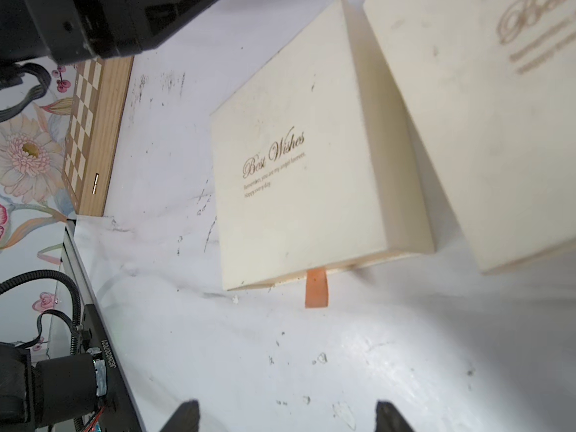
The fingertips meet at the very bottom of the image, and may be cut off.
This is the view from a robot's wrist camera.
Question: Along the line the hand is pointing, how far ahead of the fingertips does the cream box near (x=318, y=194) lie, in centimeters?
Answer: 5.5 centimeters

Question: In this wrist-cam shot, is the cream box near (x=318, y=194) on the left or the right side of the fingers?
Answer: right

